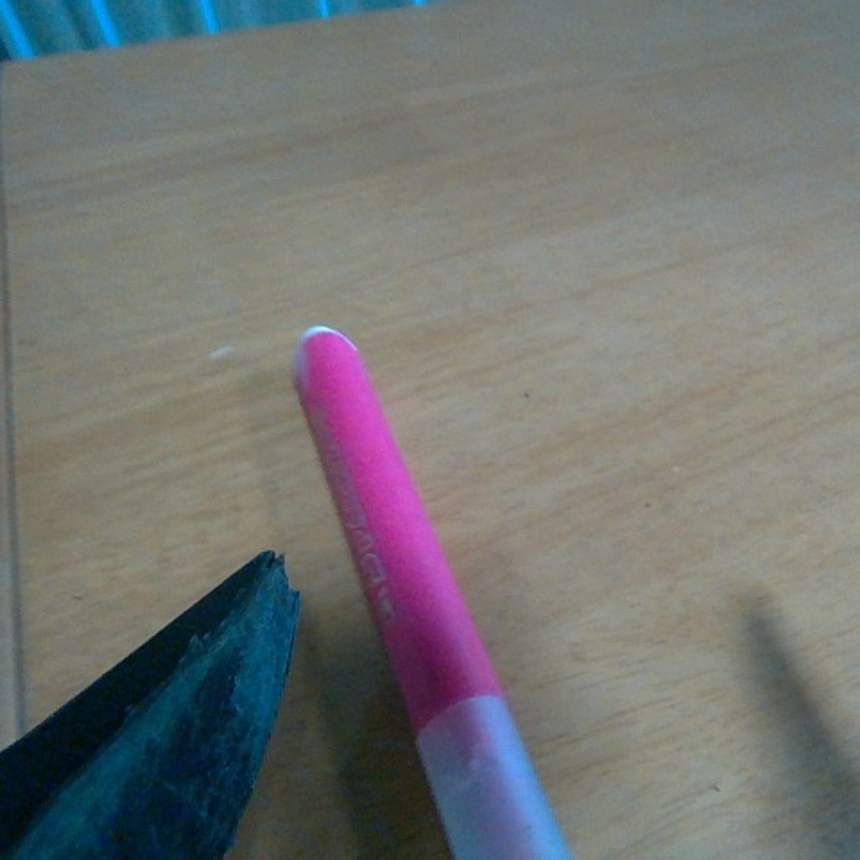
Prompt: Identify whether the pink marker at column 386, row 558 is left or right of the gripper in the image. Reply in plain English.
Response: The lateral correction needed for the pink marker at column 386, row 558 is to the left.

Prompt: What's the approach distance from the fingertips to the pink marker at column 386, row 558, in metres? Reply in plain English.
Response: To be level with the pink marker at column 386, row 558, the gripper must still advance 0.018 m.

